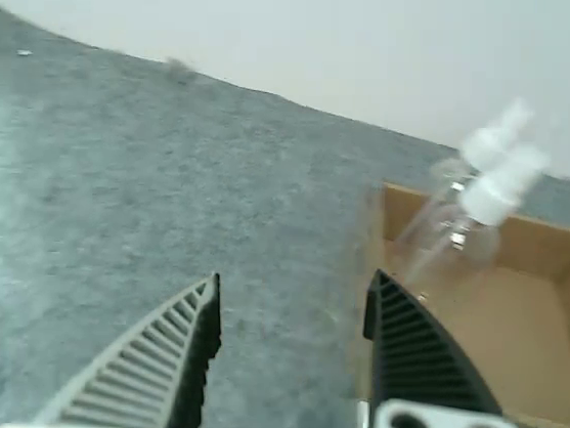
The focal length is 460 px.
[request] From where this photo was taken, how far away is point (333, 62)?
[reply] roughly 522 mm
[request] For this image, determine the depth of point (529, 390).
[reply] roughly 327 mm
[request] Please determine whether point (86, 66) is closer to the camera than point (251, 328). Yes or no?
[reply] no
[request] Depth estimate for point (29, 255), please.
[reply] roughly 309 mm
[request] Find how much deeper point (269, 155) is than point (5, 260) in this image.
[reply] roughly 157 mm
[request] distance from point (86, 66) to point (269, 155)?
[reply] roughly 226 mm
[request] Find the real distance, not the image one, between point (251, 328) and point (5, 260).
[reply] roughly 168 mm
